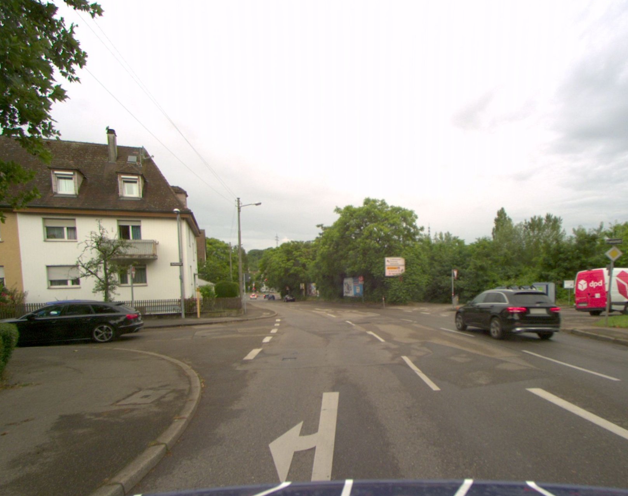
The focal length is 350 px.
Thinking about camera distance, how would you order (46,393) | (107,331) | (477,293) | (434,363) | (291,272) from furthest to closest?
(291,272)
(477,293)
(107,331)
(434,363)
(46,393)

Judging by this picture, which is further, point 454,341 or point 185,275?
point 185,275

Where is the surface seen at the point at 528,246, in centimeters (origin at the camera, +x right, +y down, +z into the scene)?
(2414, -26, 3766)

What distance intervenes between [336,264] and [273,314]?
18408 millimetres

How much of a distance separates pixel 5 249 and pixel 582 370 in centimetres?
2859

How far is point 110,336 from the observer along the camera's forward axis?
12796 millimetres

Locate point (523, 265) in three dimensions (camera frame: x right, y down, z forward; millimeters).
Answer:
(23529, 1834, 37394)

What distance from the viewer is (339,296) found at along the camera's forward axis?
172 ft

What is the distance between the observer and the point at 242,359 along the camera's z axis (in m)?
9.31

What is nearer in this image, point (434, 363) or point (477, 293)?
point (434, 363)

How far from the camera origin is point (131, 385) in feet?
21.5

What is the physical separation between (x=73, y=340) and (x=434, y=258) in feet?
145

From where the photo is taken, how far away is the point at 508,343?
10.2 meters

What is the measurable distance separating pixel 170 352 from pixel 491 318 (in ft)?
33.7

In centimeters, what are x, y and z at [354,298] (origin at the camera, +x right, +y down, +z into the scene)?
(542, 643, 4429)

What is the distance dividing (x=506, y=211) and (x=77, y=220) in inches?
2082

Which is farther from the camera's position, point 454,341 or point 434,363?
point 454,341

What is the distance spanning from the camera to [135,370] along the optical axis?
778 cm

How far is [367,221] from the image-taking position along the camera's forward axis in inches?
1464

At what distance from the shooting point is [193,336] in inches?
571

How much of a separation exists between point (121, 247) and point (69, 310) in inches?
340

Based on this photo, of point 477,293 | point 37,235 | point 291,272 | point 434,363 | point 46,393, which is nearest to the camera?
point 46,393

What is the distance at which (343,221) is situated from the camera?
116ft
